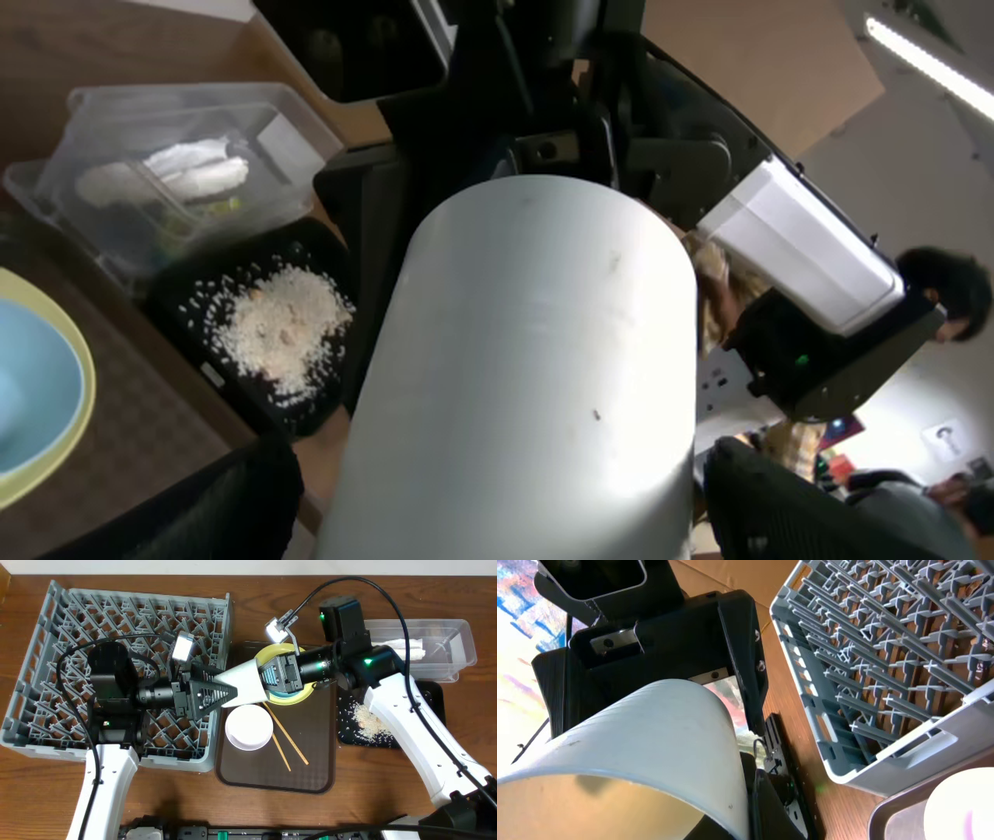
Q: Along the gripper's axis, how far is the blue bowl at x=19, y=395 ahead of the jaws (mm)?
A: 174 mm
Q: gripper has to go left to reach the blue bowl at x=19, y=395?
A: yes
